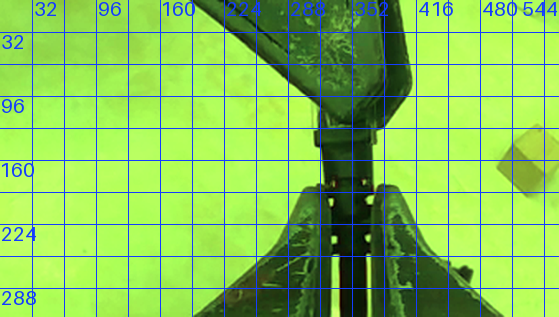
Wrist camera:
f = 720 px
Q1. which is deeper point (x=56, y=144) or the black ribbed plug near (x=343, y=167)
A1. point (x=56, y=144)

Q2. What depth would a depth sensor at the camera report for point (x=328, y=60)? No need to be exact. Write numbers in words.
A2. thirteen centimetres

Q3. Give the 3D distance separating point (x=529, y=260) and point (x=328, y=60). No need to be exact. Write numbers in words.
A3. thirty-five centimetres

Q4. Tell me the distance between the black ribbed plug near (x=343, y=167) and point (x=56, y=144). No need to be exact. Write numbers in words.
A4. thirty-three centimetres

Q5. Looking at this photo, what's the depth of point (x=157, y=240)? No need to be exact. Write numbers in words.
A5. forty-one centimetres

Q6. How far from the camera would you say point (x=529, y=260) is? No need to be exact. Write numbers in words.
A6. forty-four centimetres

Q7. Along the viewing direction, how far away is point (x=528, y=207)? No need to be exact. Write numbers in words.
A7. forty-six centimetres

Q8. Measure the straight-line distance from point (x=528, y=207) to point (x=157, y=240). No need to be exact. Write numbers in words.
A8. twenty-four centimetres

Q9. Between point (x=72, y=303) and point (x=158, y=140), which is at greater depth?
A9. point (x=158, y=140)

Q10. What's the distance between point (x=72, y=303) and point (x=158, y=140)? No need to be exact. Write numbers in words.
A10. eleven centimetres

